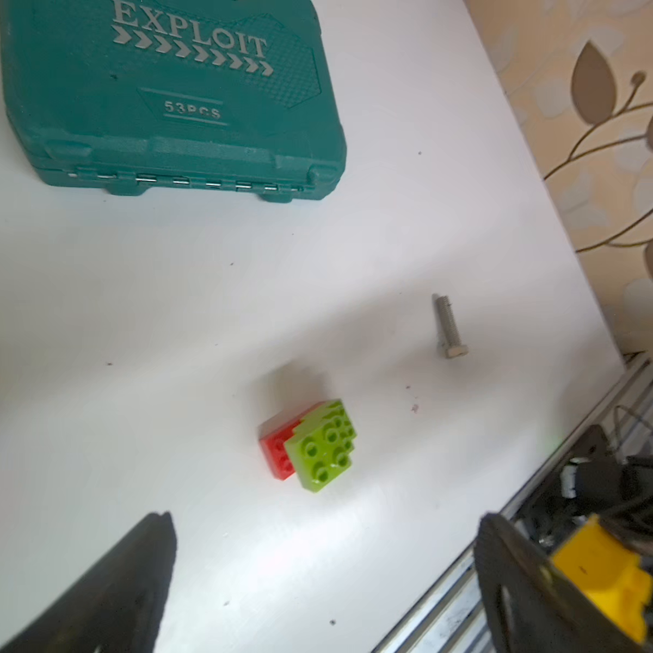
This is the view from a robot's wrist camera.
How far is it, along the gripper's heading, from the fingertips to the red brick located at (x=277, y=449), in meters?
about 0.141m

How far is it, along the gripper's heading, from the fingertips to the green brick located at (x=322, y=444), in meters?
about 0.122m

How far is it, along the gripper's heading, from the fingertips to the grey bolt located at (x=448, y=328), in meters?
about 0.288m

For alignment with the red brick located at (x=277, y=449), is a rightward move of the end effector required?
no

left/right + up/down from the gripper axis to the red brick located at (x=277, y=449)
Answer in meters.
0.036m left, 0.111m down

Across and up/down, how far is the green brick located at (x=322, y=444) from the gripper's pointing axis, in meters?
0.002m left, 0.088m down

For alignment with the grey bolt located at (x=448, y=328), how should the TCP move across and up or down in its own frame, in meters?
0.133m right, 0.092m down

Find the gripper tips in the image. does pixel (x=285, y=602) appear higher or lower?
lower

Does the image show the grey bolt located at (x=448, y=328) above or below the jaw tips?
above

